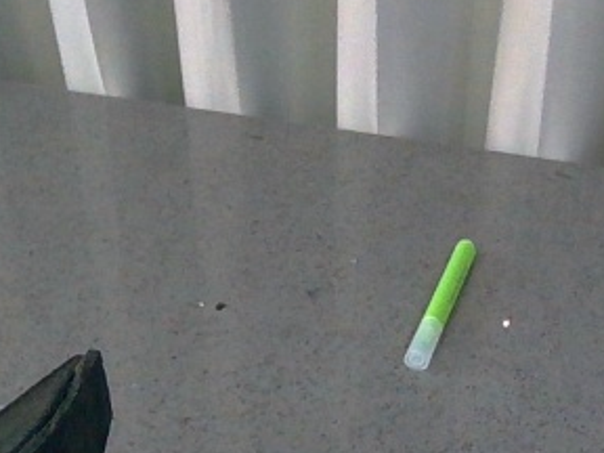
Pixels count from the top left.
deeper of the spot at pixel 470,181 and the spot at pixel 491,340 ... spot at pixel 470,181
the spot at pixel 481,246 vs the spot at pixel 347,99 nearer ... spot at pixel 481,246
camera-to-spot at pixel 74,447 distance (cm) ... 9.1
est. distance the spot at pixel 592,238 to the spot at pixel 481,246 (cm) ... 8.9
